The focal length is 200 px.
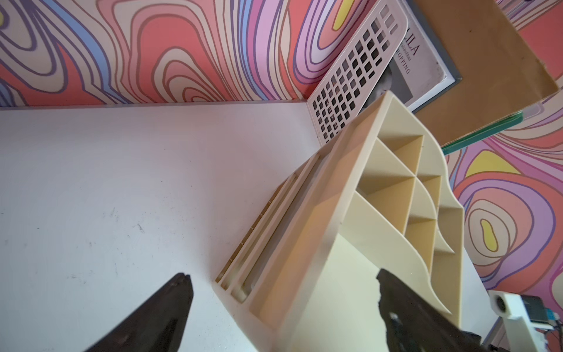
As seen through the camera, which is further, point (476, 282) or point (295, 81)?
point (476, 282)

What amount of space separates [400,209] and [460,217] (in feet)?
0.363

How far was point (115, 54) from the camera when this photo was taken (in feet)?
0.975

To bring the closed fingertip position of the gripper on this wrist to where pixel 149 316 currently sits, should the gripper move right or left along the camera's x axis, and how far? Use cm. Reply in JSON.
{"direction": "left", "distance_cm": 4.7}

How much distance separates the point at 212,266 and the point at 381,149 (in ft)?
1.002

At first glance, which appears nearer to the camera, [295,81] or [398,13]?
[398,13]

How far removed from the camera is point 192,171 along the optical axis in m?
0.365

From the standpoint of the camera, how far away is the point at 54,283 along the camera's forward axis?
0.250 meters

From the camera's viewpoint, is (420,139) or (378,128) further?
(420,139)

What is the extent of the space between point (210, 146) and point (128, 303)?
260 mm

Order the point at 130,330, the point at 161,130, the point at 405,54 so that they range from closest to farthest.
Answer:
the point at 130,330 < the point at 405,54 < the point at 161,130

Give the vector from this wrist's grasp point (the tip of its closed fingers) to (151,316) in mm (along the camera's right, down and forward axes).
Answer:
(-46, -3, -26)

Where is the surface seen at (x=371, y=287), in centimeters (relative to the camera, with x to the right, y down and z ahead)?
(8.0, 9.6, 17.6)

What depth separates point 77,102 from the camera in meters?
0.334

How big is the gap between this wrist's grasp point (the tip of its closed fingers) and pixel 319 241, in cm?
2.6

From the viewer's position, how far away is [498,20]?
24.6cm

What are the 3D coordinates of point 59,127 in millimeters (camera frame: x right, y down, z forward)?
(-349, -67, 307)

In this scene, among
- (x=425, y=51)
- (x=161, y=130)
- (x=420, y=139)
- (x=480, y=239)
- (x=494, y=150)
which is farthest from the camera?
(x=480, y=239)

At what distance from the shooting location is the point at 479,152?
0.589 meters

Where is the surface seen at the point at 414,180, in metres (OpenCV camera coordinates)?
(0.108, 0.006, 0.161)

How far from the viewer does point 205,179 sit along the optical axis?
36.8cm

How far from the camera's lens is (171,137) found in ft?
1.214

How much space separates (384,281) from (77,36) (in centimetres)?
42.3

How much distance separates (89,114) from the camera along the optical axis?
330mm

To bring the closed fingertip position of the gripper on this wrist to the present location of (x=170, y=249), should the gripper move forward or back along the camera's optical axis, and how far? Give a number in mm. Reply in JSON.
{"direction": "forward", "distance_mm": 215}

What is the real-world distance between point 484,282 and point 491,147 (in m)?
0.410

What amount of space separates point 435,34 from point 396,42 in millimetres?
55
